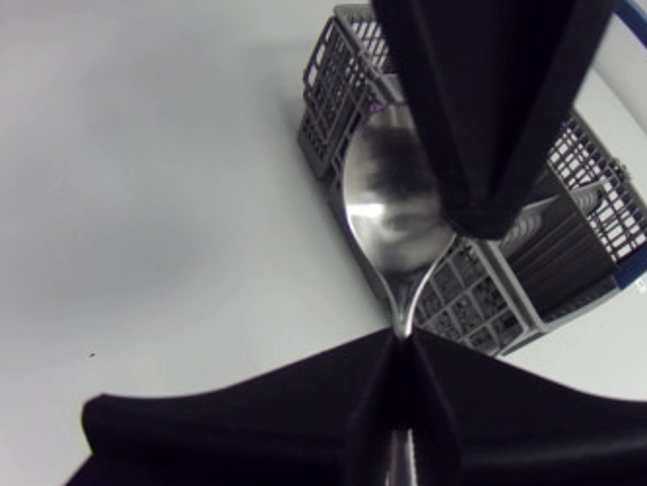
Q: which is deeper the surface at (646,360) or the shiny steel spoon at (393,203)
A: the surface at (646,360)
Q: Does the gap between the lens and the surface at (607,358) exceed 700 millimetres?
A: no
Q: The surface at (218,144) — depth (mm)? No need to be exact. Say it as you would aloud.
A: three hundred nineteen millimetres
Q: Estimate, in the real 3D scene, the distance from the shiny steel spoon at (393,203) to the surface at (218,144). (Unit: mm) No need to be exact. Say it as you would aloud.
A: two hundred forty-six millimetres
